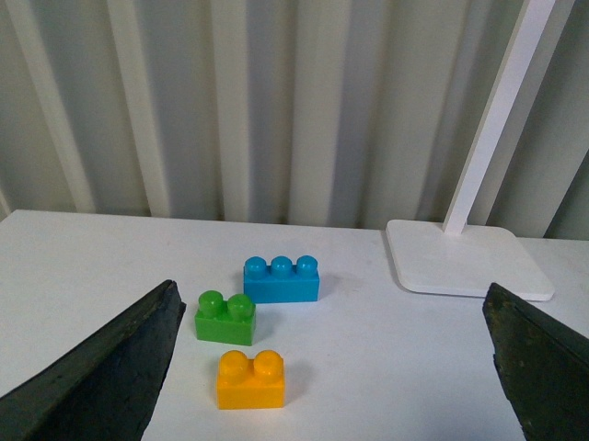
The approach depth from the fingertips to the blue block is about 28.6 centimeters.
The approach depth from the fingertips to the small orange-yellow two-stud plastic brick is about 14.2 centimeters.
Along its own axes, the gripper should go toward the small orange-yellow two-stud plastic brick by 5.1 centimeters to the left and 23.0 centimeters down.
